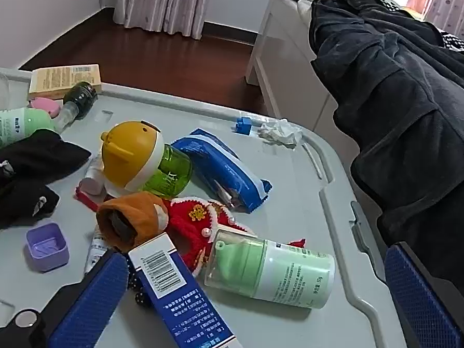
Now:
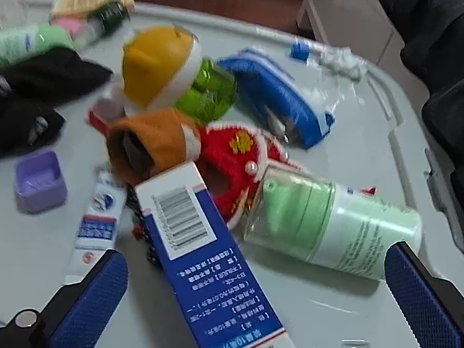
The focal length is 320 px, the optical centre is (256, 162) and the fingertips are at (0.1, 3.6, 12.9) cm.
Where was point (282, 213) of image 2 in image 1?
[230, 264]
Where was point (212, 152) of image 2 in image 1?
[176, 222]
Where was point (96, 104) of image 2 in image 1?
[81, 182]
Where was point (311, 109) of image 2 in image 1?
[251, 180]
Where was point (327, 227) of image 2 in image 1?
[262, 272]
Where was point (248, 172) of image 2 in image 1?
[204, 235]
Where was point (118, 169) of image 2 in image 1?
[107, 236]
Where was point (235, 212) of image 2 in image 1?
[196, 265]
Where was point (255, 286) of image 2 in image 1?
[214, 311]
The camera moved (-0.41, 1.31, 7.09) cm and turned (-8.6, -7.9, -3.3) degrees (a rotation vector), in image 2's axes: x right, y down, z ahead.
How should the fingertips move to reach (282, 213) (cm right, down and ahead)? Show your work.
Same point in image 1: (230, 264)
Lens distortion: too large to triangulate
Depth ≈ 16.3 cm
Right of the camera = (x - centre x) × depth / focal length = (282 - 256) × 16.3 / 320 = 1.3 cm
Down from the camera = (y - centre y) × depth / focal length = (213 - 162) × 16.3 / 320 = 2.6 cm
Offset = (right, down, depth) - fingertips = (1.3, 2.6, 16.3) - (0.1, 3.6, 12.9) = (1.2, -1.0, 3.4) cm
Would closing now pinch that exact spot? no
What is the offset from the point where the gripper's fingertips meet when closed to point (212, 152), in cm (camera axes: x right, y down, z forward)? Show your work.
Same point in image 1: (176, 222)
Lens distortion: too large to triangulate
Depth ≈ 20.0 cm
Right of the camera = (x - centre x) × depth / focal length = (212 - 256) × 20.0 / 320 = -2.8 cm
Down from the camera = (y - centre y) × depth / focal length = (152 - 162) × 20.0 / 320 = -0.6 cm
Offset = (right, down, depth) - fingertips = (-2.8, -0.6, 20.0) - (0.1, 3.6, 12.9) = (-2.9, -4.2, 7.1) cm
Would closing now pinch that exact spot? no
